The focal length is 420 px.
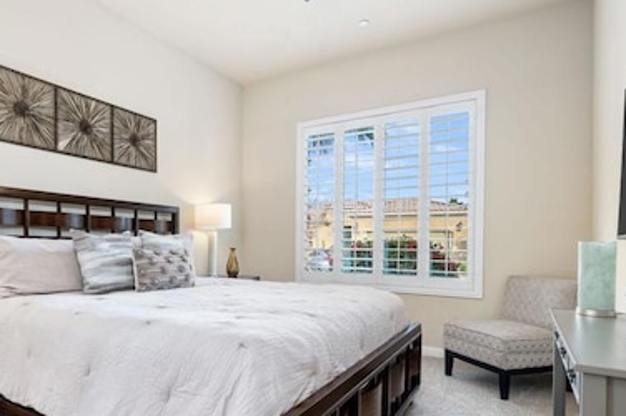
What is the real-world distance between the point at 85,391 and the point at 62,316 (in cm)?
41

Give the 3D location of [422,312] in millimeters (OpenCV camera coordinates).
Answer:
(1032, 1049, 4270)

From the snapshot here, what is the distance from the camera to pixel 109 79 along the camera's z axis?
11.6ft

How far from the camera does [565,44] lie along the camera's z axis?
3981 millimetres

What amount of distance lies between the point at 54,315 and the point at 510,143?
3.86 metres

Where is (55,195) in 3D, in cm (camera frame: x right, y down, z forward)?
(-193, -9, 292)

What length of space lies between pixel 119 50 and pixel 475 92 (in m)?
3.23

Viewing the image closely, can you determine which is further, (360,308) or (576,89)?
(576,89)

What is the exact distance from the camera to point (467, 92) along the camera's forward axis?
4.26m

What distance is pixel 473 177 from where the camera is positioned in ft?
13.7

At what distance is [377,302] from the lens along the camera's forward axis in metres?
2.49

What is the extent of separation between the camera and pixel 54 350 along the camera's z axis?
1.66 meters

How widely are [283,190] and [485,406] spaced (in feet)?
9.94

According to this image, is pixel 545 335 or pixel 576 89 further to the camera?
pixel 576 89

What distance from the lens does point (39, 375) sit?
5.53ft

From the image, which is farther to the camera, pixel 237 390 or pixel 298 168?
pixel 298 168

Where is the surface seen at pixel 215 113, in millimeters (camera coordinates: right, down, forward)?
(-1170, -1070, 4895)

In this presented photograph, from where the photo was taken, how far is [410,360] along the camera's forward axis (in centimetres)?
277

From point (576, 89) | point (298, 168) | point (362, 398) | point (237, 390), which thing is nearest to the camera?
point (237, 390)

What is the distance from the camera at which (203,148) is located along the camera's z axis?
15.3ft

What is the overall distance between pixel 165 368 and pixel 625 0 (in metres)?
3.16

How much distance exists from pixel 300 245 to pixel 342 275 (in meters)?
0.61

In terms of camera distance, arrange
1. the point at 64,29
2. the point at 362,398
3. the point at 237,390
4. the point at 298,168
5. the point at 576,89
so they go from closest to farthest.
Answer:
the point at 237,390
the point at 362,398
the point at 64,29
the point at 576,89
the point at 298,168
